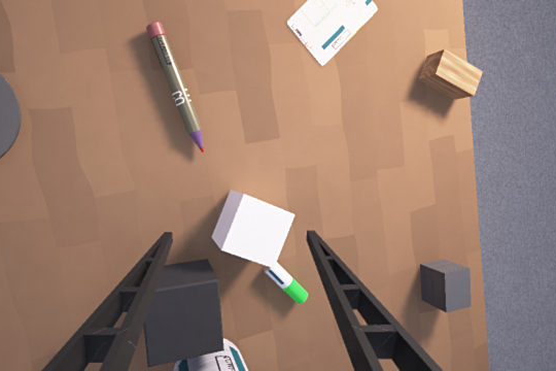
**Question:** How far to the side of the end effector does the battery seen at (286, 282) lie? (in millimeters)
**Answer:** Right by 45 mm

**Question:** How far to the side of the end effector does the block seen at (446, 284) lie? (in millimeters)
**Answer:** Right by 212 mm

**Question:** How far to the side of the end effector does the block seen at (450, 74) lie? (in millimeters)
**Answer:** Right by 214 mm

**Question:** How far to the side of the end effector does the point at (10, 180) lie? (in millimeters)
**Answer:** Left by 181 mm

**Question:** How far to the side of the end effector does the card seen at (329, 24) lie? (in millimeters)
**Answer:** Right by 89 mm

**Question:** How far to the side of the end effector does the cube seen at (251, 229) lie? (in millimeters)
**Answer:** Right by 10 mm

